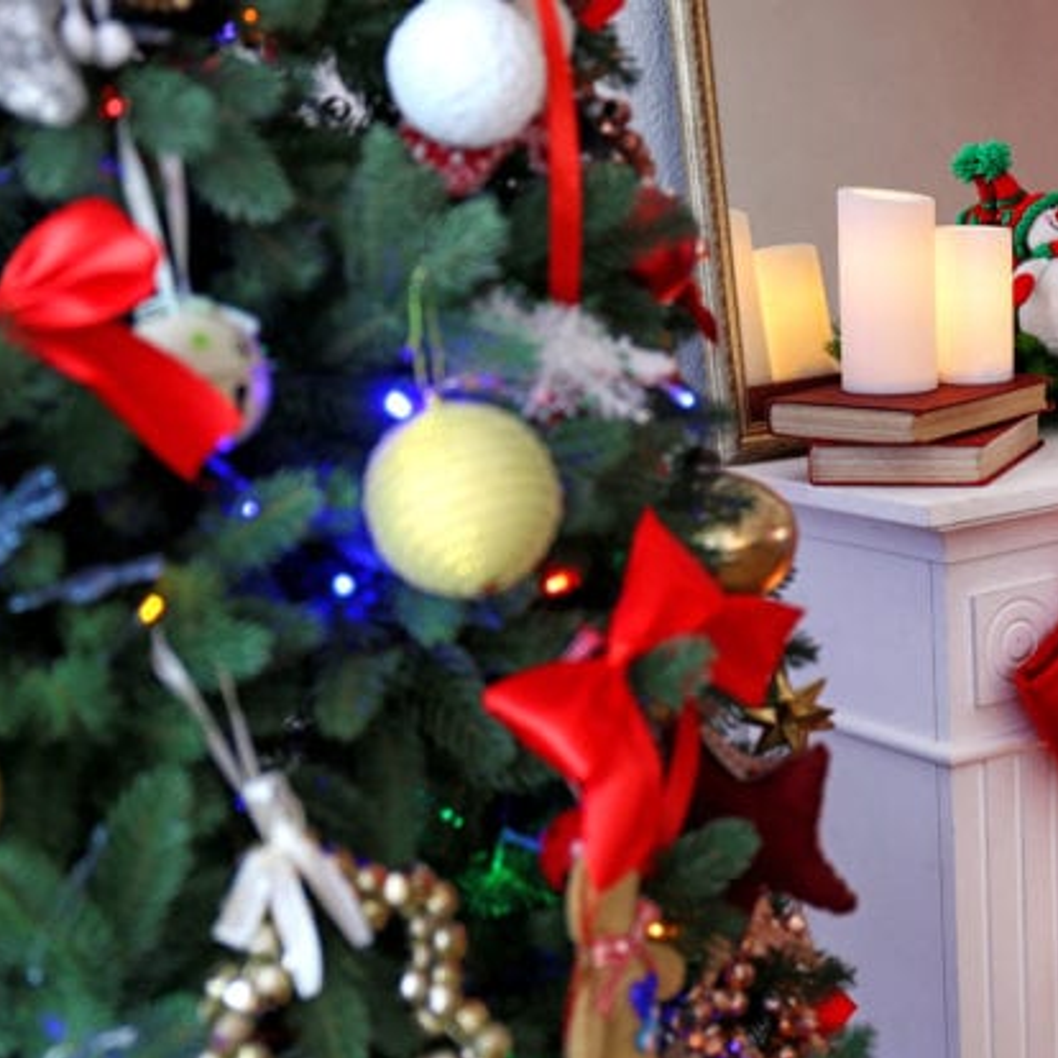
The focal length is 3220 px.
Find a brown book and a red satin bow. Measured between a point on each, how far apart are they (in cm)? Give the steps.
Brown book: at (903, 412), depth ≈ 268.8 cm
Red satin bow: at (612, 711), depth ≈ 191.3 cm
Gap across the image ≈ 28.8 cm
Depth gap = 268.8 - 191.3 = 77.5 cm
Total distance = √(gap across the image² + depth gap²) = √(28.8² + 77.5²) = 82.7 cm
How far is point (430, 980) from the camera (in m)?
1.931
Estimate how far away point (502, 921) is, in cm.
205.5
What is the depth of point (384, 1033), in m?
1.930
